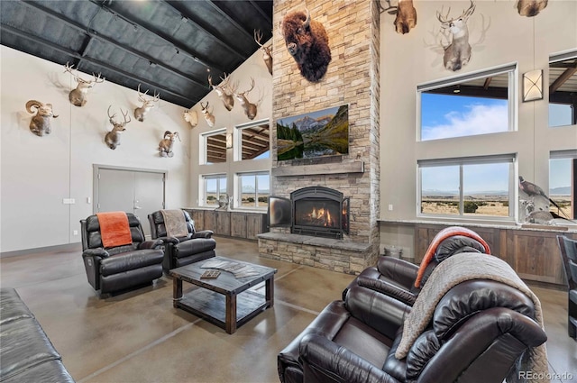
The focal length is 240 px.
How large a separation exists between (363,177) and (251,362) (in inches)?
140

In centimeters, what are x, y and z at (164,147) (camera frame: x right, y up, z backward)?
(-403, 144, -780)

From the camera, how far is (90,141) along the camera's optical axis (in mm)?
6316

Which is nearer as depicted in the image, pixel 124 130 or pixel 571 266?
pixel 571 266

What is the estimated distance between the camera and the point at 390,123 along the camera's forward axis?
16.3 ft

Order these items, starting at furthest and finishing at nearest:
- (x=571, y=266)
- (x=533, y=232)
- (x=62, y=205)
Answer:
(x=62, y=205) > (x=533, y=232) > (x=571, y=266)

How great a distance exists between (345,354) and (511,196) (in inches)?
183

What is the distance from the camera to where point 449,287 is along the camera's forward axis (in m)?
1.08

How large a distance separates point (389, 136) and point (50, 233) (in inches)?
316

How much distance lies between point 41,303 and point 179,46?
6.21 metres

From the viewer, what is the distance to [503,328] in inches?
32.0

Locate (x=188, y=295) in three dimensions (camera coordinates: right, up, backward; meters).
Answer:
(-1.32, -1.38, -3.19)

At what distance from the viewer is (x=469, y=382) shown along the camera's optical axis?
87cm

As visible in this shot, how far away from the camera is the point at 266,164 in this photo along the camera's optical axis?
6.91 metres

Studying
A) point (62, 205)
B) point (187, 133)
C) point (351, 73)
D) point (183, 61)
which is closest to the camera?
point (351, 73)

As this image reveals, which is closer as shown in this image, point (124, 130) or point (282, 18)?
point (282, 18)

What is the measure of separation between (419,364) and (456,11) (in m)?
5.86

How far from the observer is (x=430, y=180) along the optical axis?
4.78 meters

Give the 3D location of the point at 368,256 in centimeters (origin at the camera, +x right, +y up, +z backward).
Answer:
(144, -117, -432)

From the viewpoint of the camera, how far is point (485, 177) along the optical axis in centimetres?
432

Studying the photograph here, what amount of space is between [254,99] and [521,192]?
6303mm

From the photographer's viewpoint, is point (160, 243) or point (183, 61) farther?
point (183, 61)

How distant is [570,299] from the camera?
2.34 metres
